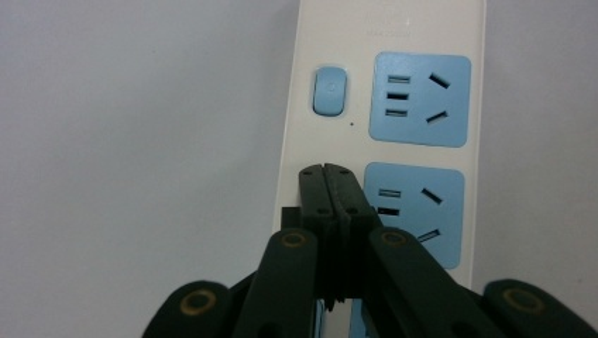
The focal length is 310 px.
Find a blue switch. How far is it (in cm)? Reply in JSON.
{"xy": [329, 89], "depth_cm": 11.7}
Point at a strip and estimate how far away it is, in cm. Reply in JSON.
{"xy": [303, 106], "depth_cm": 12.0}
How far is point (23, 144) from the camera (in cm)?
16.5
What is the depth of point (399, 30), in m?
0.118
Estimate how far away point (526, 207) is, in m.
0.132
